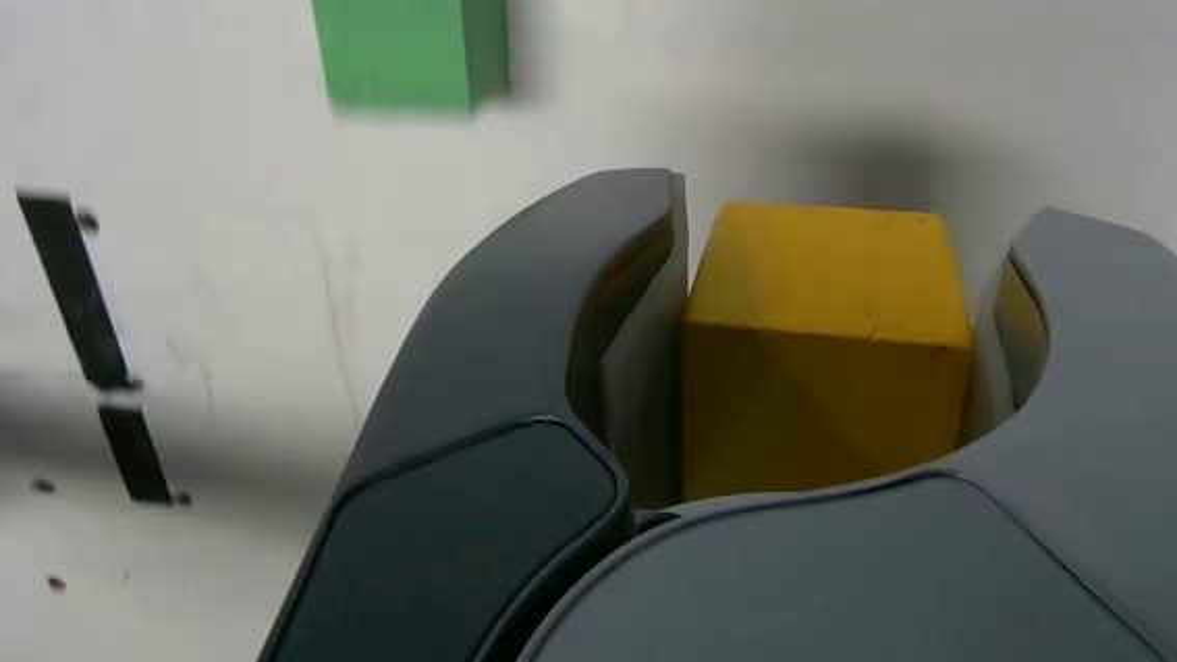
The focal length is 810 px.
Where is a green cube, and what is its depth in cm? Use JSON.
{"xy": [412, 25], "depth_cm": 20.9}
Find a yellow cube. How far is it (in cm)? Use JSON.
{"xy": [831, 347], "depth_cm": 11.0}
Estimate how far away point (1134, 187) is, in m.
0.249
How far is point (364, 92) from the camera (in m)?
0.218
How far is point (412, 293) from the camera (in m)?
0.299
